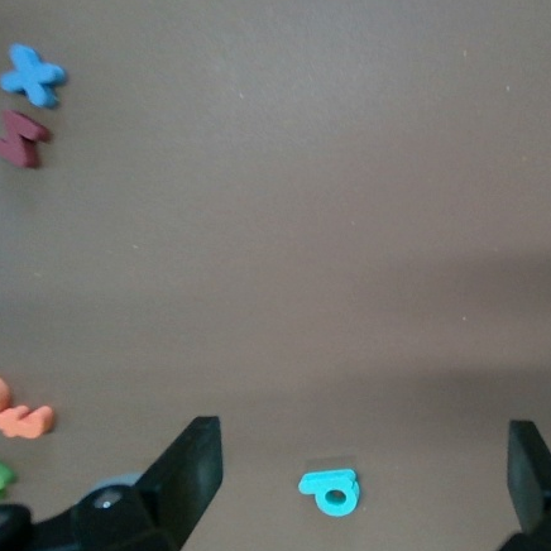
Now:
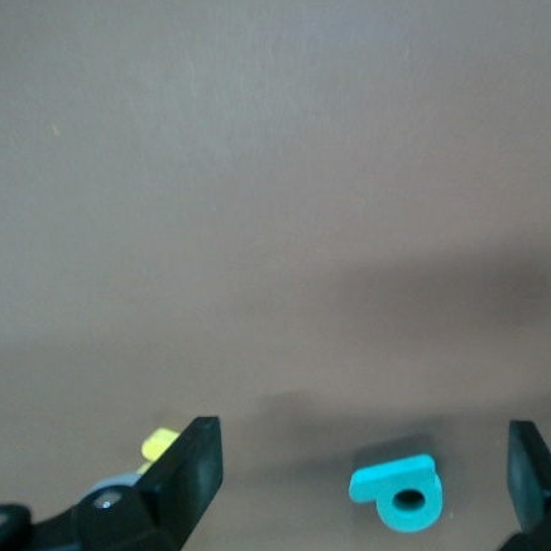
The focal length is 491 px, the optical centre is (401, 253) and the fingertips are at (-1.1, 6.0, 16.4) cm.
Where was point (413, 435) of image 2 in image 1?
[343, 455]
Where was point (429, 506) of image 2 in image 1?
[348, 501]
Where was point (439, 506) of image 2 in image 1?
[354, 501]
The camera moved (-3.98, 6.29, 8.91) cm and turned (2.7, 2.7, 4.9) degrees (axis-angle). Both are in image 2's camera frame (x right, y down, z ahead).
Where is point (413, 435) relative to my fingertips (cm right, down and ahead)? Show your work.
Same point in image 1: (343, 455)
Lens distortion: small
With the camera's turn undone = (343, 455) rotated by (-2.7, -2.7, -4.9) degrees = (337, 489)
Disparity in x = 337 - 413 = -76 px
Pixels from centre = 337 - 401 = -64 px
Depth = (focal length * move right - pixels from centre * move ahead) / disparity = (491 * (-3.98) - (-64) * 8.91) / (-76) = (-1954.18 - (-570.24)) / (-76) = -1383.94 / (-76) = 18.2 cm
Right of the camera = (x - centre x) * depth / focal length = (413 - 401) * 18.2 / 491 = 0.4 cm
Down from the camera = (y - centre y) * depth / focal length = (435 - 253) * 18.2 / 491 = 6.7 cm
Offset = (right, down, depth) - fingertips = (0.4, 6.7, 18.2) - (-1.1, 6.0, 16.4) = (1.5, 0.7, 1.8) cm
Between the fingers? no
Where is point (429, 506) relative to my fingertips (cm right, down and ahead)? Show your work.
Same point in image 1: (348, 501)
Lens distortion: small
With the camera's turn undone = (348, 501) rotated by (-2.7, -2.7, -4.9) degrees = (346, 537)
Disparity in x = 346 - 429 = -83 px
Pixels from centre = 346 - 401 = -55 px
Depth = (focal length * move right - pixels from centre * move ahead) / disparity = (491 * (-3.98) - (-55) * 8.91) / (-83) = (-1954.18 - (-490.05)) / (-83) = -1464.13 / (-83) = 17.6 cm
Right of the camera = (x - centre x) * depth / focal length = (429 - 401) * 17.6 / 491 = 1.0 cm
Down from the camera = (y - centre y) * depth / focal length = (506 - 253) * 17.6 / 491 = 9.1 cm
Offset = (right, down, depth) - fingertips = (1.0, 9.1, 17.6) - (-1.1, 6.0, 16.4) = (2.1, 3.1, 1.2) cm
Between the fingers? no
